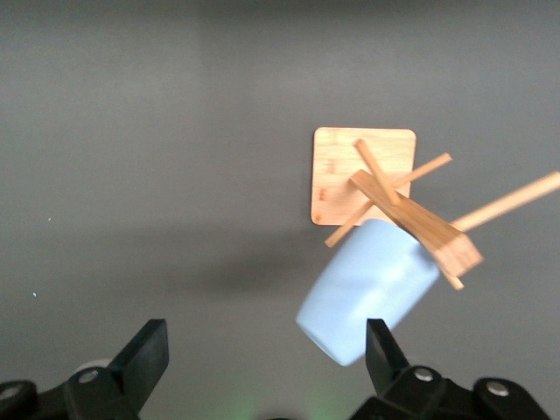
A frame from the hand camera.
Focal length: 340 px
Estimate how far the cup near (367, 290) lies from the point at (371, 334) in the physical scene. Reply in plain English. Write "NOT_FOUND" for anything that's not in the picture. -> 12.0 cm or so.
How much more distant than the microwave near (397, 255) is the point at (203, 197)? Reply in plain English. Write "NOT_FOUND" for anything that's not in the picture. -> NOT_FOUND
